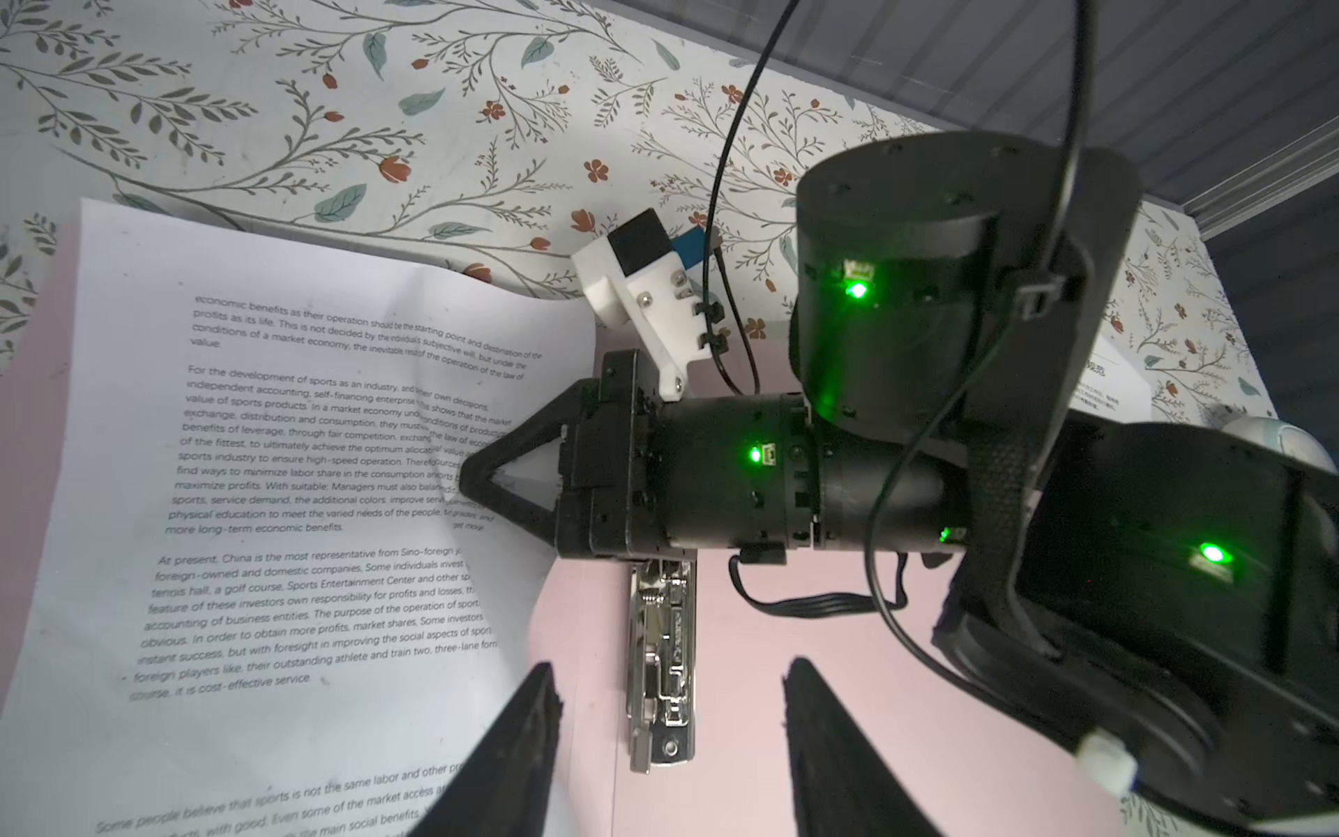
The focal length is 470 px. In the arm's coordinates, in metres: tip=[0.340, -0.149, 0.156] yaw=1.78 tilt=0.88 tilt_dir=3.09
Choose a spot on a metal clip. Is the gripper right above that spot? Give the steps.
Metal clip: at (662, 608)
Where the gripper would land: (575, 650)
Offset right in the image ≈ 0.039 m
Offset up in the image ≈ 0.016 m
Image right, in the arm's axes = (cos(yaw), sin(yaw)) = (cos(1.78), sin(1.78)) = (-0.208, 0.978)
Image up, in the arm's axes = (-sin(yaw), cos(yaw)) = (-0.978, -0.208)
Move = offset right × image right + offset up × image up = 0.039 × (-0.208, 0.978) + 0.016 × (-0.978, -0.208) = (-0.024, 0.035) m
Target = tip + move = (0.340, -0.149) + (-0.024, 0.035) = (0.316, -0.114) m
Length of the move = √((-0.024)² + 0.035²) = 0.042 m
Lined up (within 0.02 m)? 0.042 ≥ 0.02, so no
